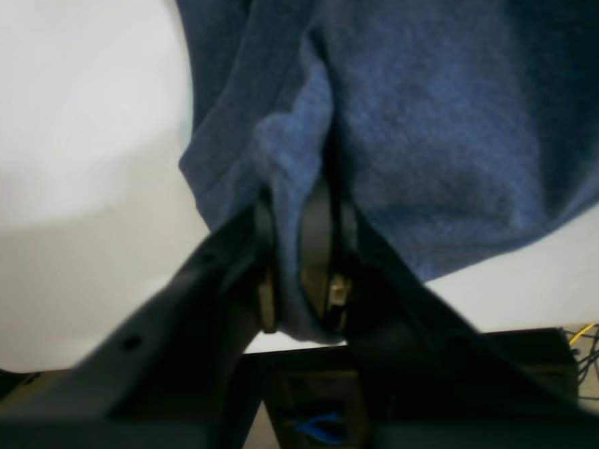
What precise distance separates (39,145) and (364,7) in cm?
19.0

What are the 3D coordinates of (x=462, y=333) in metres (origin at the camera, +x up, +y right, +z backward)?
(-0.019, 0.029, -0.065)

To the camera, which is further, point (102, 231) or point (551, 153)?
point (102, 231)

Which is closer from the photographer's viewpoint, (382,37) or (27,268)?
(382,37)

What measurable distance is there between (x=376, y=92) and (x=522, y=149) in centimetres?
5.6

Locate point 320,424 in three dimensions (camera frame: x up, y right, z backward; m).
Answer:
(-0.352, 0.036, -0.646)

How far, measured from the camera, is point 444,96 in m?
0.120

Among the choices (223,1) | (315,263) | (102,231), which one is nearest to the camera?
(315,263)

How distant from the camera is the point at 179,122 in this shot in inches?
6.76

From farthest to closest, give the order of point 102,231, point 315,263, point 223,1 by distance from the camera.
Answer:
point 102,231
point 223,1
point 315,263

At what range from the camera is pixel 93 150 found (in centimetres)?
19.3

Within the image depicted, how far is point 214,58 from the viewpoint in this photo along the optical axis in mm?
148

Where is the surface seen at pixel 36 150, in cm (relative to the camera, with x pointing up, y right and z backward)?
(4.2, -14.8, -20.5)

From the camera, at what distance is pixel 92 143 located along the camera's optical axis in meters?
0.192

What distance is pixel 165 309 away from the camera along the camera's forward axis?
6.9 centimetres

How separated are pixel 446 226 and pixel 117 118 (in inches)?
6.32

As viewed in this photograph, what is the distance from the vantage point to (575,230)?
0.454 ft

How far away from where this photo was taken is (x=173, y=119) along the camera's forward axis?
0.565ft

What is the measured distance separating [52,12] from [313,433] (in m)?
0.696

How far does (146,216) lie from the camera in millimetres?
198

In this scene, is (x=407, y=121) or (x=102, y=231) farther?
(x=102, y=231)

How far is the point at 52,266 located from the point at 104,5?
0.529 ft

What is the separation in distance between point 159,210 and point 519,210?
0.165 metres
